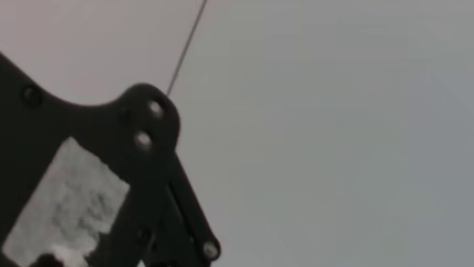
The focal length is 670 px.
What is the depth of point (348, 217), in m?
0.391
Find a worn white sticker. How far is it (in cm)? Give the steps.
Position in the image: (65, 216)
Endpoints: (33, 194), (102, 235)
Size in the image = sqrt((102 - 33)**2 + (235 - 194)**2) = 80 px
Physical size ~ 1.4 cm
Distance = focal length * physical size / size in the image = 670 * 1.4 / 80 = 11.7 cm
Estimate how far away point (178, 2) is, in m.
0.447
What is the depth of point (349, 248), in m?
0.391
